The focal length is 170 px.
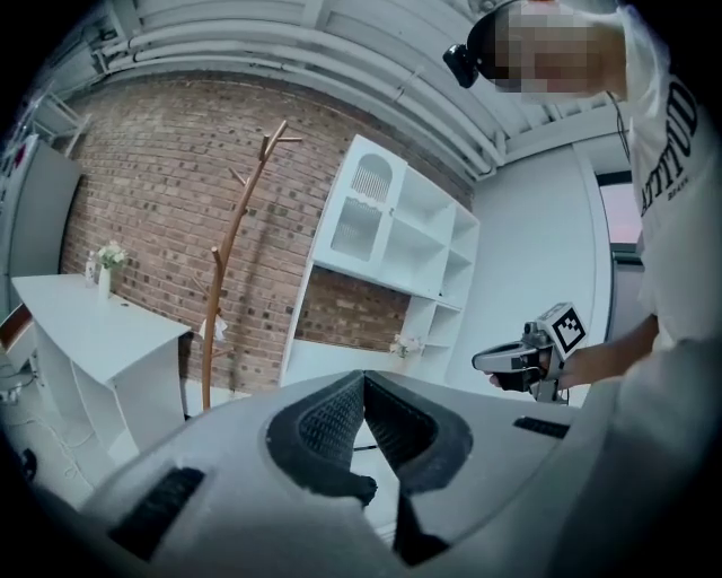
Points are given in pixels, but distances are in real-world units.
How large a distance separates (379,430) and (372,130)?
1.551 meters

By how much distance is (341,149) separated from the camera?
0.933 meters

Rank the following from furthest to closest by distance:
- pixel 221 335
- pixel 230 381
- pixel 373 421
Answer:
pixel 230 381
pixel 221 335
pixel 373 421

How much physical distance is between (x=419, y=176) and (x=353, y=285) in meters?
0.733

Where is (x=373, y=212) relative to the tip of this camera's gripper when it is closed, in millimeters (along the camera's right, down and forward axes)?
(60, -386, 609)

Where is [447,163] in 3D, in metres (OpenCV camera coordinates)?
(0.825, -1.163, 1.277)

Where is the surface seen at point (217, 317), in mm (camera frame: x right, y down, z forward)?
(-500, 106, 499)

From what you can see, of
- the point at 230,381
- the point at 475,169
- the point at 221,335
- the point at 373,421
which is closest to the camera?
the point at 373,421

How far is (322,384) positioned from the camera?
0.088 meters

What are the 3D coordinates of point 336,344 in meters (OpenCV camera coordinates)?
(-0.138, 0.360, 1.040)

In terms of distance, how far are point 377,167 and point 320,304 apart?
78.3 centimetres

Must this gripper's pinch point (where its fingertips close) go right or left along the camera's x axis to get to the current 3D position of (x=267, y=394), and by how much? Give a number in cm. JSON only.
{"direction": "left", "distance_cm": 5.3}

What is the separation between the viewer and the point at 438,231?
1002 mm

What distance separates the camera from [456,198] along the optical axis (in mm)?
1335

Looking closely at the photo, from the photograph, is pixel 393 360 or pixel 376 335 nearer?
pixel 393 360

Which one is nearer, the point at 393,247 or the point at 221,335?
the point at 221,335

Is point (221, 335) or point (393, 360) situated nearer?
point (221, 335)

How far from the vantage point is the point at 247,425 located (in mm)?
47

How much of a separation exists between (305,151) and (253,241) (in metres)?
0.629

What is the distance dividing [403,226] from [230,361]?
48.33 inches

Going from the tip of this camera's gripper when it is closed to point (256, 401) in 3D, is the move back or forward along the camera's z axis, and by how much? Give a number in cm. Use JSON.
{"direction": "back", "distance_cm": 4.6}

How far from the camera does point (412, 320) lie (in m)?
1.042

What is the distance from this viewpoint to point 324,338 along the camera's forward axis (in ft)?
3.308

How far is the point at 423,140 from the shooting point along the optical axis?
3.704ft

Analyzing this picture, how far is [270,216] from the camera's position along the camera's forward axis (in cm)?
83.6

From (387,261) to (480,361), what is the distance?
84.8cm

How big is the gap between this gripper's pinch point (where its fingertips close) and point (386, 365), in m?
1.042
